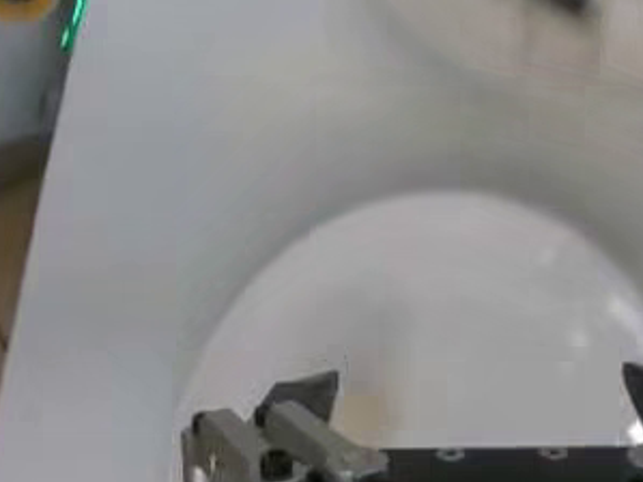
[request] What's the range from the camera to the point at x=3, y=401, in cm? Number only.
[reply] 41.6
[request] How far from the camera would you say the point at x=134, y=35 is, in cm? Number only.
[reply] 43.1
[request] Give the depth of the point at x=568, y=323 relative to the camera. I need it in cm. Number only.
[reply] 44.1
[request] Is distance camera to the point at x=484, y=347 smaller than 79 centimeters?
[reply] Yes
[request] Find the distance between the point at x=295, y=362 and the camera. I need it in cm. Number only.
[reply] 42.3
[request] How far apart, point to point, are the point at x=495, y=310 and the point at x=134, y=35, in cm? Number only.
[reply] 27.0
